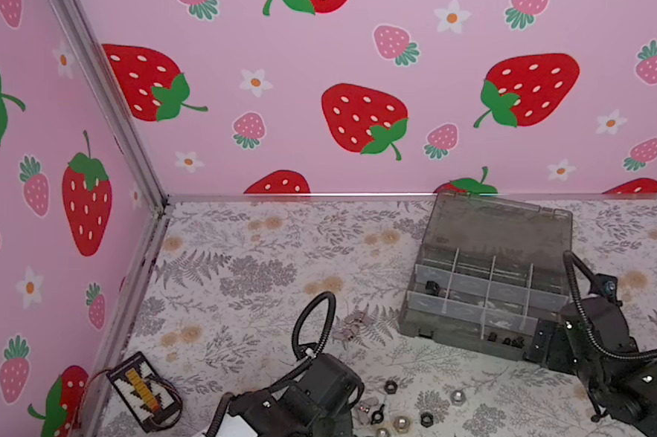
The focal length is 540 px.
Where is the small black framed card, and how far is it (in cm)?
(140, 388), 92.6 cm
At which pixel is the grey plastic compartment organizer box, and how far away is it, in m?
(495, 257), 1.149 m
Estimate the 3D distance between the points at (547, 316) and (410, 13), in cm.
56.9
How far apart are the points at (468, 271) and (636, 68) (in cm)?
50.3
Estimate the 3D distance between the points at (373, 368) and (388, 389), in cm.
4.8
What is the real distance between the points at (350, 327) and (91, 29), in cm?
69.8
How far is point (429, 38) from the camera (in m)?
0.988
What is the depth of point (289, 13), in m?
0.947
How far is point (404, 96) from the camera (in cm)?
107.2
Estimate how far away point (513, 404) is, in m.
0.927
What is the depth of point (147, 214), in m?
1.258
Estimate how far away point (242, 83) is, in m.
1.049
